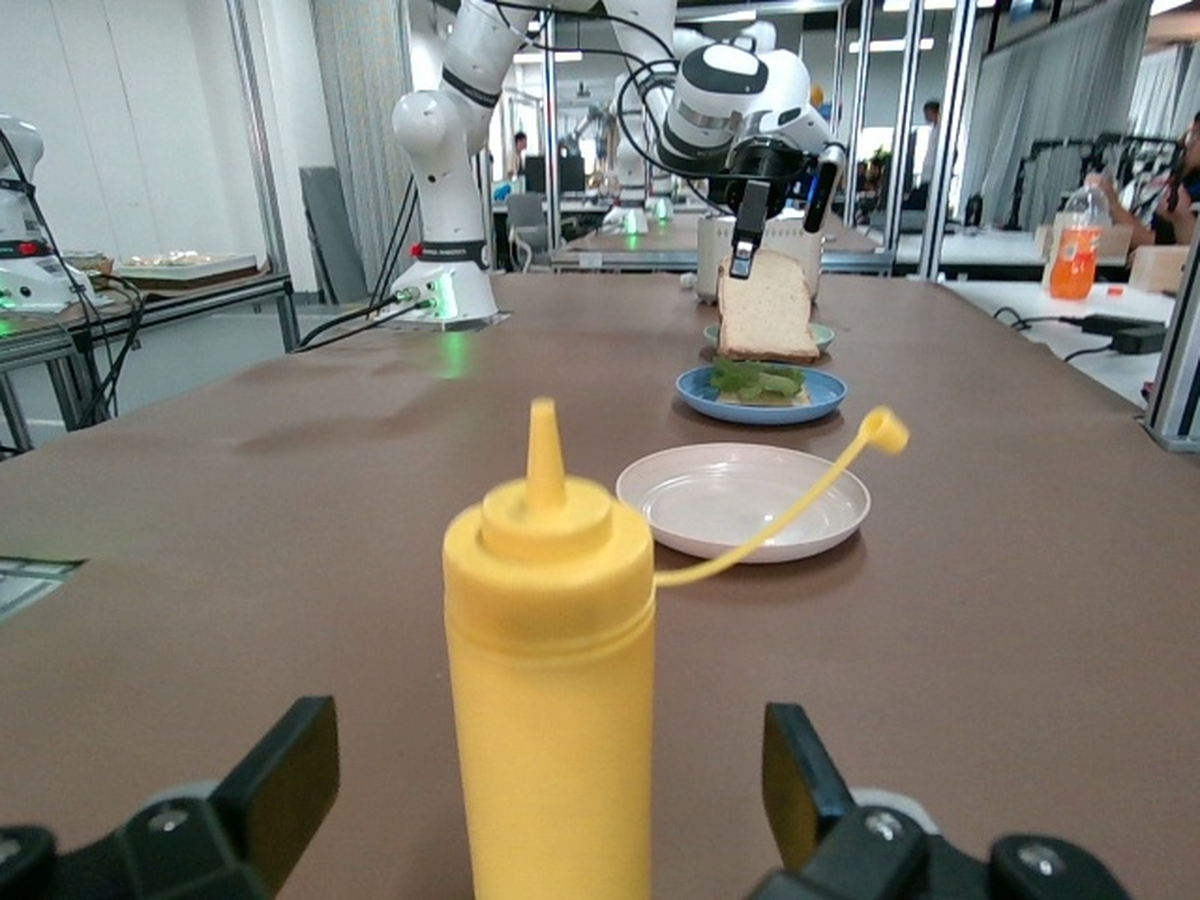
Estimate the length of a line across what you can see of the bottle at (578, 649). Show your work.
Actual size ≈ 5.7 cm
Opposite edges: (449, 649), (653, 649)
Size in the image = 653 − 449 = 204 px
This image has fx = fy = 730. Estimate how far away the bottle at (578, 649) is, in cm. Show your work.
Distance from the camera = focal length × actual size ÷ size in the image = 730 × 5.7 ÷ 204 = 20.4 cm
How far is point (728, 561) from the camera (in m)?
0.489
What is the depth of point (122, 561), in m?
0.534
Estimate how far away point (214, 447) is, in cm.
75.9
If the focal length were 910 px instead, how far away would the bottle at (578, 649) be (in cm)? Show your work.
Distance from the camera = focal length × actual size ÷ size in the image = 910 × 5.7 ÷ 204 = 25.4 cm
